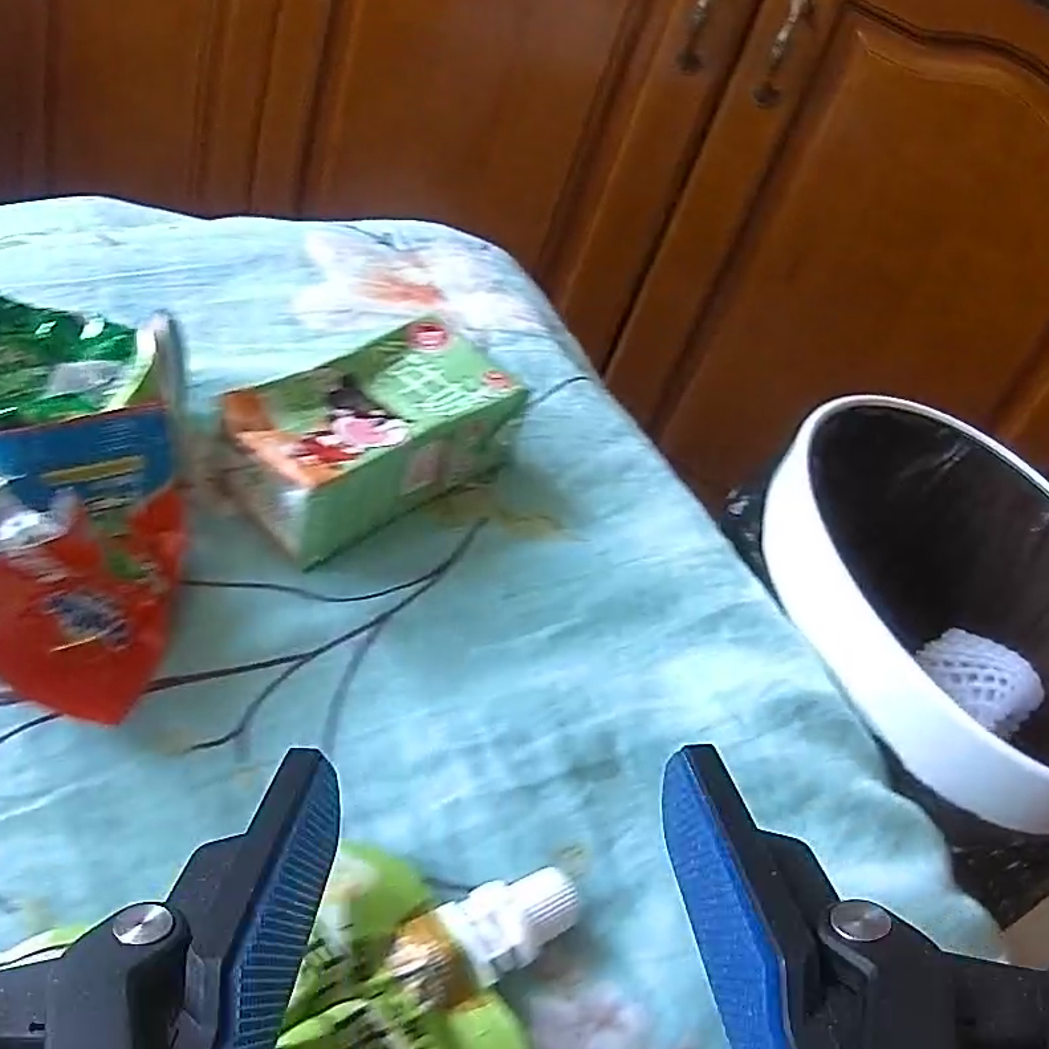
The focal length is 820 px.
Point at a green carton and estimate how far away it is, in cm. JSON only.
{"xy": [337, 448], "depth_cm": 21.4}
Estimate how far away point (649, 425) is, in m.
0.851
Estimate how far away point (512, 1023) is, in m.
0.148
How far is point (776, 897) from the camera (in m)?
0.082
